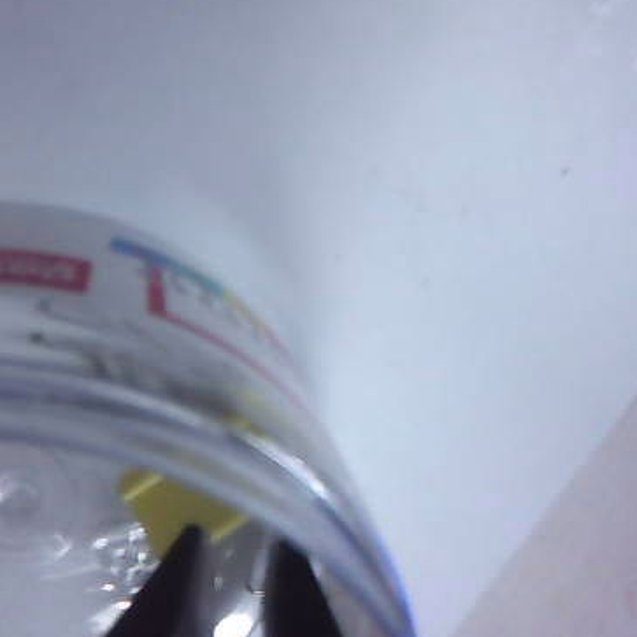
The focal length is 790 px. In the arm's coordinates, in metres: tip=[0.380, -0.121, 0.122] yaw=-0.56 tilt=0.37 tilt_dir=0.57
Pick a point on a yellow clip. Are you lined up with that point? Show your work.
Yellow clip: pixel (171, 502)
Where the gripper would land: (231, 434)
Offset right in the image ≈ -0.009 m
Offset up in the image ≈ -0.015 m
Image right, in the arm's axes = (cos(yaw), sin(yaw)) = (cos(-0.56), sin(-0.56)) = (0.847, -0.531)
Image up, in the arm's axes = (-sin(yaw), cos(yaw)) = (0.531, 0.847)
Move = offset right × image right + offset up × image up = -0.009 × (0.847, -0.531) + (-0.015) × (0.531, 0.847) = (-0.016, -0.008) m
New position = tip + move = (0.380, -0.121) + (-0.016, -0.008) = (0.364, -0.129) m
Length of the move = √((-0.016)² + (-0.008)²) = 0.018 m
Lined up (within 0.02 m)? 0.018 < 0.02, so yes
